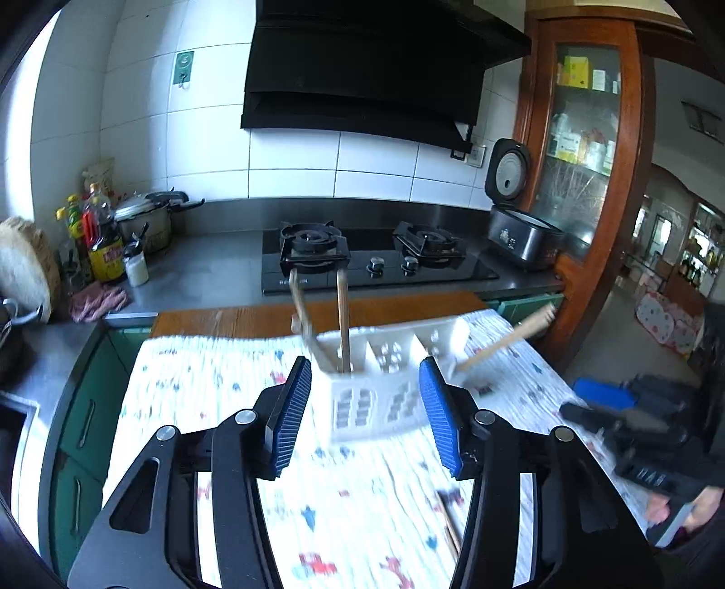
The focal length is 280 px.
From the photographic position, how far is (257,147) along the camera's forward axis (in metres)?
0.85

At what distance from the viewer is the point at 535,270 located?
100.0 cm

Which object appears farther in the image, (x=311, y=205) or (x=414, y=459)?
(x=311, y=205)

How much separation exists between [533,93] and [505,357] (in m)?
1.29

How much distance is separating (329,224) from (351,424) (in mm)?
738

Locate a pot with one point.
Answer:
[141,222]

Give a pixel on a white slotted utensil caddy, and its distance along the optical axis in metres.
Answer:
(386,376), 0.264 metres

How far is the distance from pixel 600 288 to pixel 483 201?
0.71 metres

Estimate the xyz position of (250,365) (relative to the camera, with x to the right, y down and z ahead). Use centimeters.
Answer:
(-19.0, 12.0, 42.1)

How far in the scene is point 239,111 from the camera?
751 mm

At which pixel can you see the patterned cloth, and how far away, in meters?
[218, 384], 0.374 meters

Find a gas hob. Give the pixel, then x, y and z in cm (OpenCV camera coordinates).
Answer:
(375,262), at (2.7, -8.5, 78.2)

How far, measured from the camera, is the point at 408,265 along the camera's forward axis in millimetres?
816

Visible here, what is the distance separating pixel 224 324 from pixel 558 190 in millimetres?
1369

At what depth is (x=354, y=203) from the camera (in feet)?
3.46

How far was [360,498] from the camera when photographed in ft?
0.85

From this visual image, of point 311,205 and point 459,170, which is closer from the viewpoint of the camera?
point 311,205

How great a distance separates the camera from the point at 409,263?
815 millimetres

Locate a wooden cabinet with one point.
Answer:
[583,136]

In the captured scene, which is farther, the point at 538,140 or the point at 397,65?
the point at 538,140

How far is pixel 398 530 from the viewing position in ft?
0.74

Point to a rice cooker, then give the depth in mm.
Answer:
[517,227], 933 mm

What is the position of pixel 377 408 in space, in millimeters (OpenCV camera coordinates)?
(13, 129, 295)
